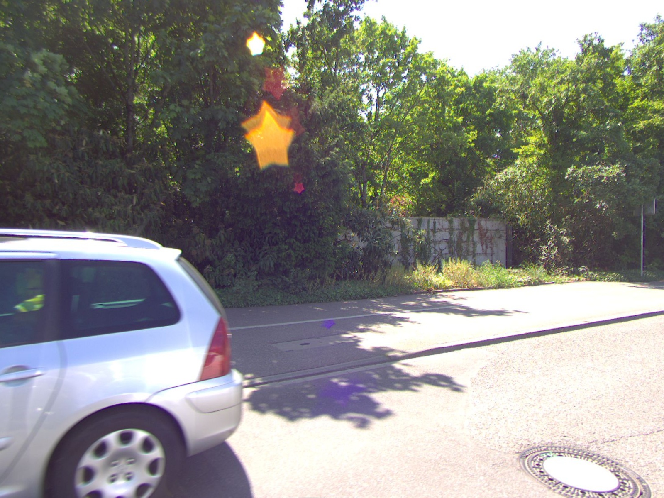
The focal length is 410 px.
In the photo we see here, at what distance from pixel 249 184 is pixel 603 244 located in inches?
728

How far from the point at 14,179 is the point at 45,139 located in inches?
49.6

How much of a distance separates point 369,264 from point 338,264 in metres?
0.99

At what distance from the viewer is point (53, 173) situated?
7540 millimetres

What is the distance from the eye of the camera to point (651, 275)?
17805 millimetres

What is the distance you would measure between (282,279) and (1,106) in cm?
727

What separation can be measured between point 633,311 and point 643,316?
0.41 m

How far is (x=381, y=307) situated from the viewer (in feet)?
27.6

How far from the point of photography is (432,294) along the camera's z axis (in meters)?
10.5

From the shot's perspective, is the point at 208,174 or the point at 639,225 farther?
the point at 639,225

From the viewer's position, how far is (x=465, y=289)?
1180cm

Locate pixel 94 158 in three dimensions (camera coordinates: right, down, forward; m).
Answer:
(-4.91, -1.80, 8.23)

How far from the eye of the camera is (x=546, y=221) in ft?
59.0

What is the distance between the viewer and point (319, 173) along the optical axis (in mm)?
9750

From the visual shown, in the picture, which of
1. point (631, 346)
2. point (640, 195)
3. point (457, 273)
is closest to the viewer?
point (631, 346)

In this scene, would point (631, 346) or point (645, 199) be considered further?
point (645, 199)

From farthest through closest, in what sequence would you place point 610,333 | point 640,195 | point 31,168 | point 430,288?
point 640,195 > point 430,288 > point 31,168 > point 610,333

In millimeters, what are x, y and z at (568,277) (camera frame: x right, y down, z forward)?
(9074, 1036, 16137)

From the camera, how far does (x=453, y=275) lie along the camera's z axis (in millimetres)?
13507

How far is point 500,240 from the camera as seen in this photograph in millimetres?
21234

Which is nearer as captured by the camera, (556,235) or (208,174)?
(208,174)

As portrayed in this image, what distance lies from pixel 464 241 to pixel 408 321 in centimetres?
1459

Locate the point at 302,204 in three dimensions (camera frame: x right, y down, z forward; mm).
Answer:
(-772, -1103, 10523)
